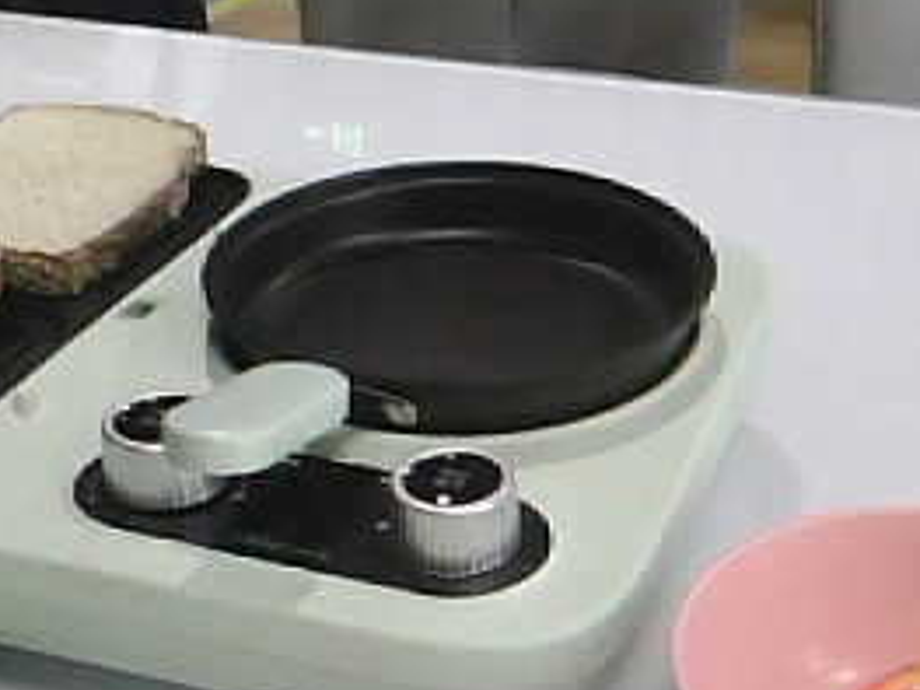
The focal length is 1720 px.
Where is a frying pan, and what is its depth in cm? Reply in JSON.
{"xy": [480, 292], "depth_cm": 58.3}
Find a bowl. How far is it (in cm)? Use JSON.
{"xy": [823, 604], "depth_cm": 45.4}
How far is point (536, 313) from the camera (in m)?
0.570
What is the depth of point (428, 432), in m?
0.493
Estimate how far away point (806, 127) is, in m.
0.869
